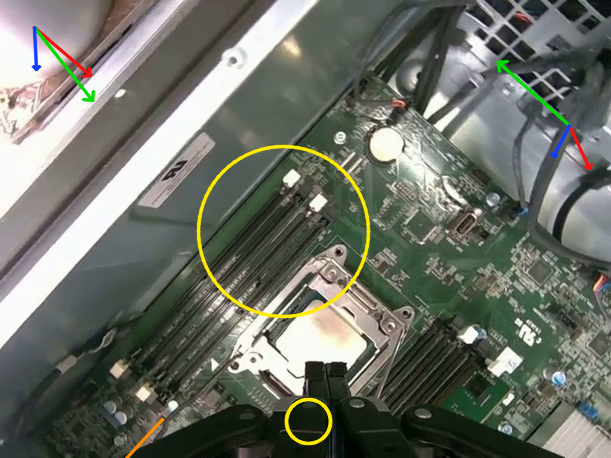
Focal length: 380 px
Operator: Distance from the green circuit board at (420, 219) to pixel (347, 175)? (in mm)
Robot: 52 mm
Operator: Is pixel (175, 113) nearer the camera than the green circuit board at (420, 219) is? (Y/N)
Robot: Y
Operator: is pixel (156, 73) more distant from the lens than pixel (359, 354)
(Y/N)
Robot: N
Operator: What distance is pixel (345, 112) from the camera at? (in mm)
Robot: 231 mm
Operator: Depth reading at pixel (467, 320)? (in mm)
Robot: 230 mm
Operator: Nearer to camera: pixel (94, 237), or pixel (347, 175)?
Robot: pixel (94, 237)
